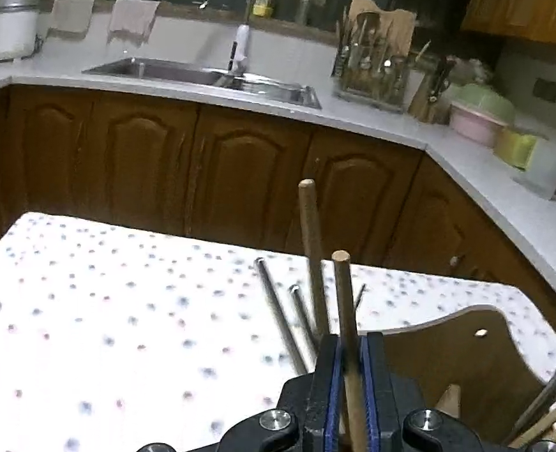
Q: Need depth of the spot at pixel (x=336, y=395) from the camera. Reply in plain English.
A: Estimated at 3.5 in.
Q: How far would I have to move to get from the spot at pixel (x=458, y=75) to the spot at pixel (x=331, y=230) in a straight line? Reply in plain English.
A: The distance is about 37.3 in.
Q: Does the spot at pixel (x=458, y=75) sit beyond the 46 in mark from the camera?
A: Yes
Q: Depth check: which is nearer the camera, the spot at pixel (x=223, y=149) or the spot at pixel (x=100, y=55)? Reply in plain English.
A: The closer one is the spot at pixel (x=223, y=149).
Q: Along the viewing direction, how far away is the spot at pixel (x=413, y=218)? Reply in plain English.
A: Roughly 46.5 in.
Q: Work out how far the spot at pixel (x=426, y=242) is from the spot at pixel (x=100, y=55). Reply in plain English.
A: Roughly 58.7 in.
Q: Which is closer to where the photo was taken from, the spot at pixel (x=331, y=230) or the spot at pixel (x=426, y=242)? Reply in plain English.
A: The spot at pixel (x=426, y=242) is nearer.
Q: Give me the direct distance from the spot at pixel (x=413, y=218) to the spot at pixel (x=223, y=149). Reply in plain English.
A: About 24.6 in.
